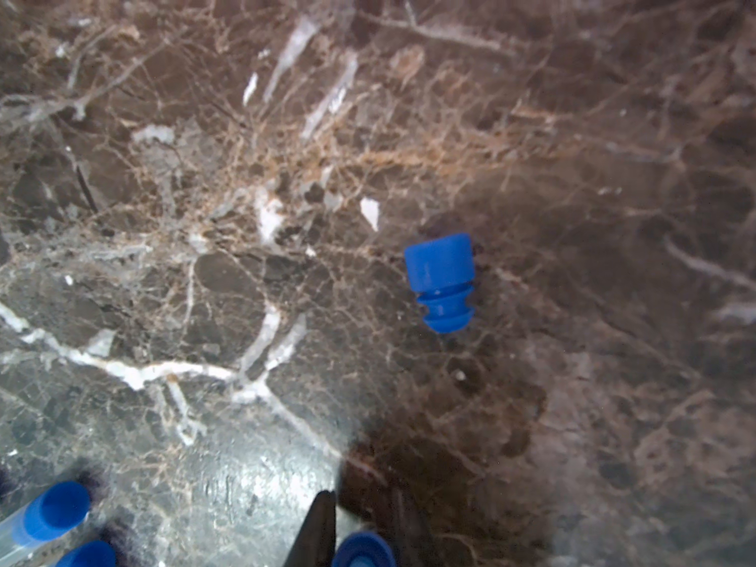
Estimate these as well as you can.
### What does the small bright blue plastic stopper located at column 56, row 511 measure across?
0.014m

### How far does the small bright blue plastic stopper located at column 56, row 511 lie from the point of view of this shot?
0.115m

